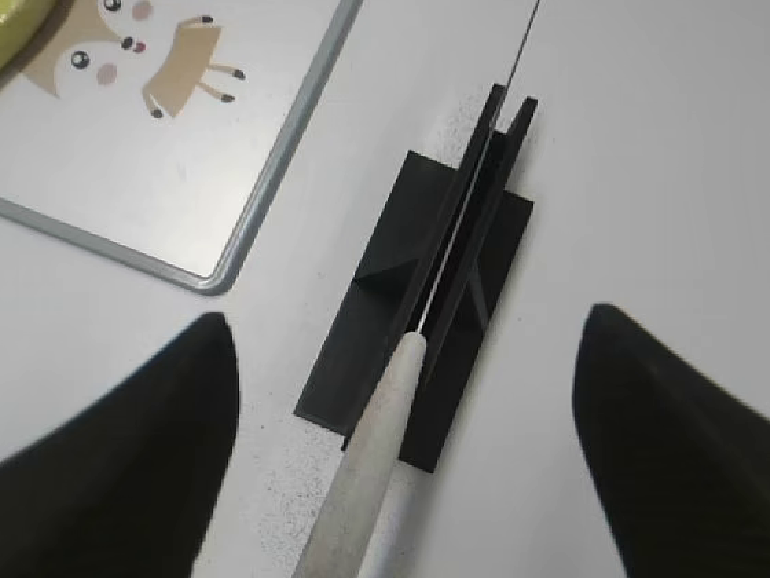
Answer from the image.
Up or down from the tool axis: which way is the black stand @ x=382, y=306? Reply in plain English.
Go down.
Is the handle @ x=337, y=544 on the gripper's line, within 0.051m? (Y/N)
N
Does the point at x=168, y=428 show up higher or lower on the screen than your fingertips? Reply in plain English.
In the picture, the point at x=168, y=428 appears lower than the fingertips.
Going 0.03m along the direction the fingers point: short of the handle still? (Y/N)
Y
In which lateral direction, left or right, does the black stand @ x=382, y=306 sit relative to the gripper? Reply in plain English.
The black stand lies to the gripper's left.
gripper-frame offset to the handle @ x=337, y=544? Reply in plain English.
The gripper should go 0.022m to the left, 0.101m down and 0.048m forward.
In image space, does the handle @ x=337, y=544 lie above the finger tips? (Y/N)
N.
